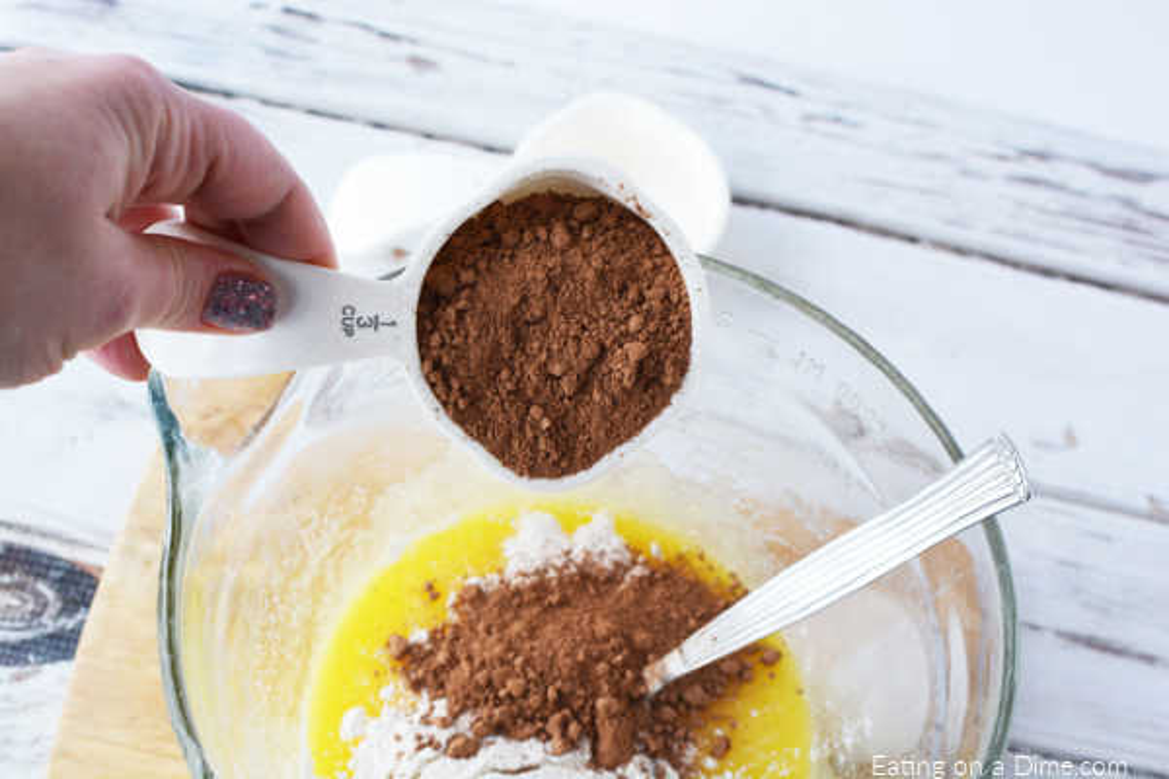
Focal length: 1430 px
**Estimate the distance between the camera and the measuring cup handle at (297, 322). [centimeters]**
35.1 cm

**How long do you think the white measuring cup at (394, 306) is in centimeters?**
13.8 cm

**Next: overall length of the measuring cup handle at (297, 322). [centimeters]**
6.7 cm

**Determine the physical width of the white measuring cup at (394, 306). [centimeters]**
6.0 cm

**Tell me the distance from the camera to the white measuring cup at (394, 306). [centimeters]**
35.4 cm

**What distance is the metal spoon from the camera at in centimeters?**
34.8 cm

